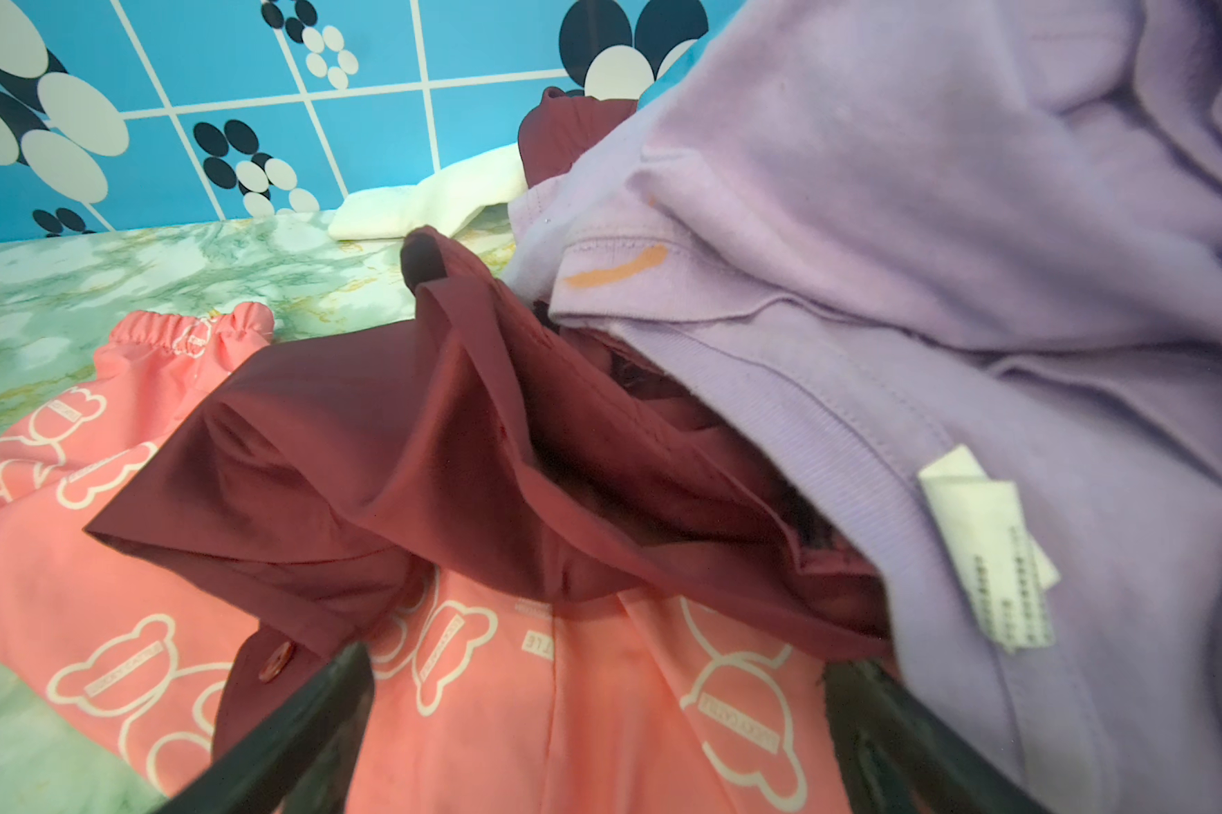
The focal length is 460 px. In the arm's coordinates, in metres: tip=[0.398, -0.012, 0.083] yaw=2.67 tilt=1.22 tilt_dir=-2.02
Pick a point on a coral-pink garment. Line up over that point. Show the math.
Coral-pink garment: pixel (622, 710)
Where the gripper would land: (600, 720)
Error right in the image ~ 0.006 m
Error up in the image ~ 0.003 m
Image right, in the arm's axes = (cos(yaw), sin(yaw)) = (cos(2.67), sin(2.67)) = (-0.891, 0.454)
Image up, in the arm's axes = (-sin(yaw), cos(yaw)) = (-0.454, -0.891)
Move = error right * image right + error up * image up = 0.006 * (-0.891, 0.454) + 0.003 * (-0.454, -0.891) = (-0.007, 0.000) m
Target = tip + move = (0.398, -0.012) + (-0.007, 0.000) = (0.391, -0.012) m
Distance to move = sqrt((-0.007)**2 + 0.000**2) = 0.007 m
Lined up already (within 0.02 m)? 0.007 < 0.02, so yes
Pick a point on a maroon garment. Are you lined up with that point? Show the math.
Maroon garment: pixel (460, 439)
Where the gripper would land: (600, 720)
Error right in the image ~ -0.034 m
Error up in the image ~ 0.049 m
Image right, in the arm's axes = (cos(yaw), sin(yaw)) = (cos(2.67), sin(2.67)) = (-0.891, 0.454)
Image up, in the arm's axes = (-sin(yaw), cos(yaw)) = (-0.454, -0.891)
Move = error right * image right + error up * image up = -0.034 * (-0.891, 0.454) + 0.049 * (-0.454, -0.891) = (0.008, -0.059) m
Target = tip + move = (0.398, -0.012) + (0.008, -0.059) = (0.406, -0.071) m
Distance to move = sqrt(0.008**2 + (-0.059)**2) = 0.060 m
Lined up (within 0.02 m)? 0.060 >= 0.02, so no
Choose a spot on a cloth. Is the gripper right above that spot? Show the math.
Cloth: pixel (119, 643)
Where the gripper would land: (600, 720)
Error right in the image ~ -0.168 m
Error up in the image ~ 0.026 m
Image right, in the arm's axes = (cos(yaw), sin(yaw)) = (cos(2.67), sin(2.67)) = (-0.891, 0.454)
Image up, in the arm's axes = (-sin(yaw), cos(yaw)) = (-0.454, -0.891)
Move = error right * image right + error up * image up = -0.168 * (-0.891, 0.454) + 0.026 * (-0.454, -0.891) = (0.138, -0.099) m
Target = tip + move = (0.398, -0.012) + (0.138, -0.099) = (0.536, -0.111) m
Distance to move = sqrt(0.138**2 + (-0.099)**2) = 0.170 m
Lined up (within 0.02 m)? 0.170 >= 0.02, so no
